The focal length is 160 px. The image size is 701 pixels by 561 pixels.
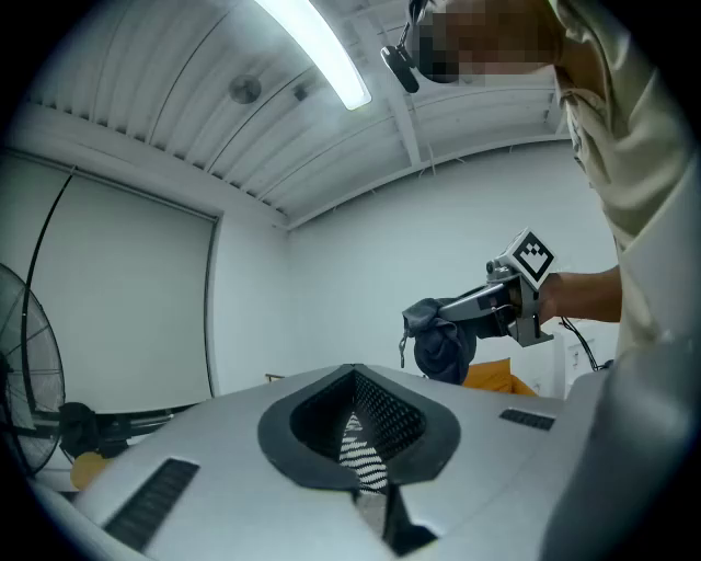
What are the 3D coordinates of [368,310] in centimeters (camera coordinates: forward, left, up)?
(172.0, -17.3, -32.1)

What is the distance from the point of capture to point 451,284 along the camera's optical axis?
54.77 inches

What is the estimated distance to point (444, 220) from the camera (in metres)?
1.490

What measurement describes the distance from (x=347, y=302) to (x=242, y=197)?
1.836 m

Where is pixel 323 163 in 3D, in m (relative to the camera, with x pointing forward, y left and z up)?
(1.614, 0.319, 1.308)

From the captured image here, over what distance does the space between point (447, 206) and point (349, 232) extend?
1.133 metres

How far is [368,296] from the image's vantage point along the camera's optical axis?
1.742 metres

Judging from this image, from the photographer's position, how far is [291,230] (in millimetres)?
2443

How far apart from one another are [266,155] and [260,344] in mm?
2026

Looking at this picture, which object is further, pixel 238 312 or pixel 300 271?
pixel 300 271

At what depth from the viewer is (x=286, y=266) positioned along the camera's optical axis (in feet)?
7.339

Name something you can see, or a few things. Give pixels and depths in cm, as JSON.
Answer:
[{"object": "cloth", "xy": [443, 343], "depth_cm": 22.4}]

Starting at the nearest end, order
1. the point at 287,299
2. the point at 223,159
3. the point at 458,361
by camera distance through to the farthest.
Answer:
the point at 458,361, the point at 223,159, the point at 287,299

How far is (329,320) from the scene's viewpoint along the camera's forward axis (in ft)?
6.259

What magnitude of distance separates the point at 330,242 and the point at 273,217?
0.924 m

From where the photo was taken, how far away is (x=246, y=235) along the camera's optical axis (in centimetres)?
177.2

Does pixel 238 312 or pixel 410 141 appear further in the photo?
pixel 238 312

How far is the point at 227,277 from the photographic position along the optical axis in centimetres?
148.3
